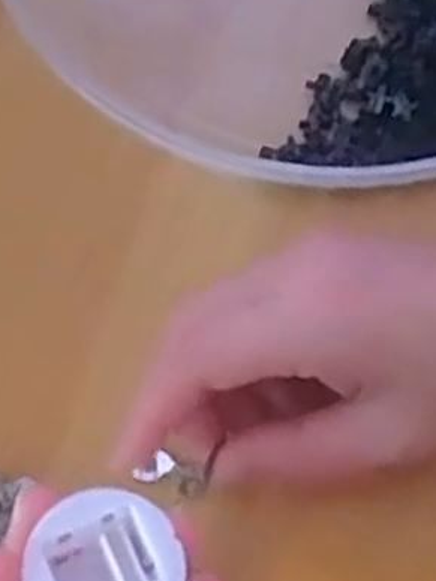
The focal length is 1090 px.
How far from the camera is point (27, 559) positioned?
23.0cm

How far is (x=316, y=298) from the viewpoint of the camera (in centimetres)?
30.0

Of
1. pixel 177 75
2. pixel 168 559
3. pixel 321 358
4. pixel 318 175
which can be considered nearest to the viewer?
pixel 168 559

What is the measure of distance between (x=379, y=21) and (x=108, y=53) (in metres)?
0.10

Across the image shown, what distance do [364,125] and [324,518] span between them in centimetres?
13.3

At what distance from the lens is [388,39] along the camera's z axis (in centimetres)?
38.1

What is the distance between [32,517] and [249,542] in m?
0.11

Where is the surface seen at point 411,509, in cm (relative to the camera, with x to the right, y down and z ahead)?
(6.0, 6.8, 34.1)

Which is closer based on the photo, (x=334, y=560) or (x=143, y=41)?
(x=334, y=560)

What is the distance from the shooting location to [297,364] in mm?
295

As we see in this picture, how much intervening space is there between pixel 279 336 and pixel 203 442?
0.149 ft

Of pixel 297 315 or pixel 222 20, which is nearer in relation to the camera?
pixel 297 315

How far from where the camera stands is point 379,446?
30.4 cm

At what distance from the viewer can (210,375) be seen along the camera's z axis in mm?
296

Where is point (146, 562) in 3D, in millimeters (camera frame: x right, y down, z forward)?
(-15, 58, 237)

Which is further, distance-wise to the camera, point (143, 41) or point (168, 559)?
point (143, 41)

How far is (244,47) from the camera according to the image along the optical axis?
1.295 feet

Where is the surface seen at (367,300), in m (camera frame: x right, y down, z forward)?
(0.042, 0.003, 0.303)

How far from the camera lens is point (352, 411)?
1.006 feet

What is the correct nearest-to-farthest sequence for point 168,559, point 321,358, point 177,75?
point 168,559 → point 321,358 → point 177,75

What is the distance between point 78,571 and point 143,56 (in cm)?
19.9

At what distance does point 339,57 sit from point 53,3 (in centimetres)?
10.2

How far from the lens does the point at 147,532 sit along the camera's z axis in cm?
23.6
